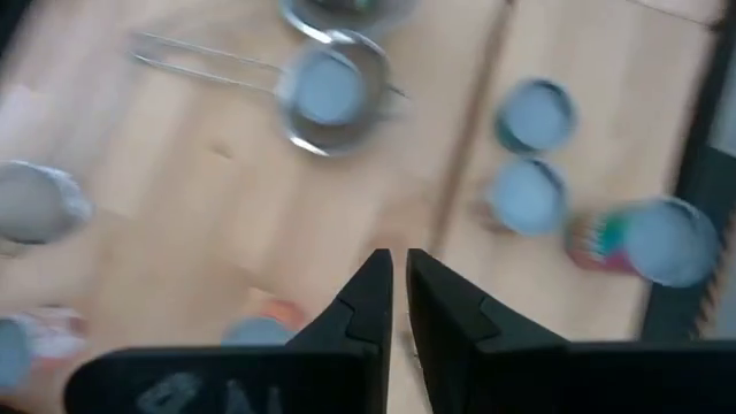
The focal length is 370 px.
**What distance separates pixel (577,240) from the camera?
A. 18.9cm
B. 33.5cm
C. 10.6cm**
B.

**what depth is pixel (539,41) at
A. 18.2cm
B. 36.1cm
C. 9.2cm
D. 71.6cm**
B.

**Please report the distance between the lens and pixel (150,84).
A. 27.5cm
B. 55.1cm
C. 38.9cm**
C.

**What distance is pixel (228,145) from the camera at?
A. 38.6cm
B. 76.3cm**
A.

**How far is pixel (566,288) from me, looking through this camera?
A. 11.4cm
B. 34.1cm
C. 19.7cm
D. 6.6cm**
B.

**Looking at this photo, what's the depth of pixel (542,261)?
A. 53.4cm
B. 34.3cm**
B.

**Report the depth value at pixel (577,143).
A. 35.2cm
B. 110.1cm
C. 62.3cm**
A.

